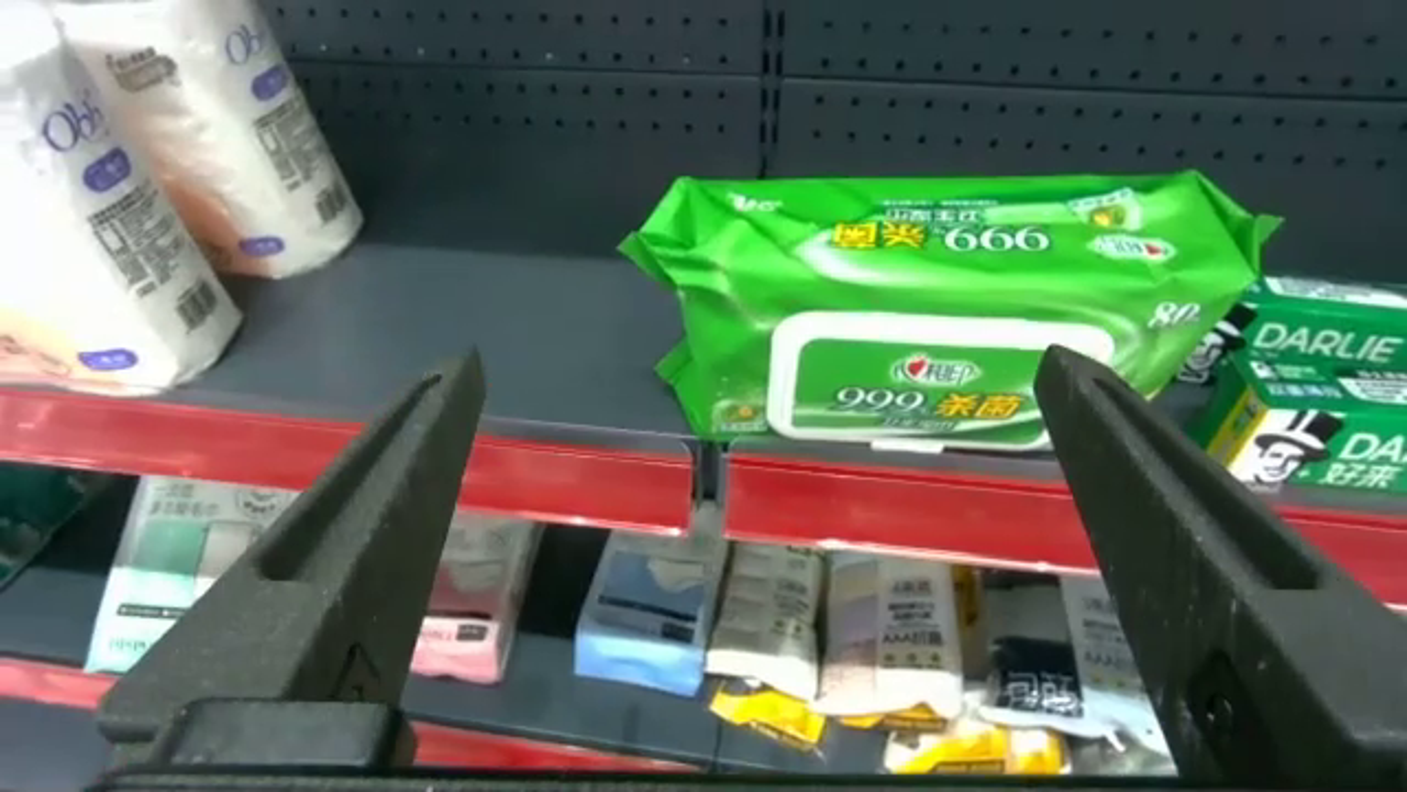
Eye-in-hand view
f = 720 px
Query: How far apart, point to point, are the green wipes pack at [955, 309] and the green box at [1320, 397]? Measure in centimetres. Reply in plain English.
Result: Straight-line distance, the green wipes pack at [955, 309] to the green box at [1320, 397]: 15.1cm.
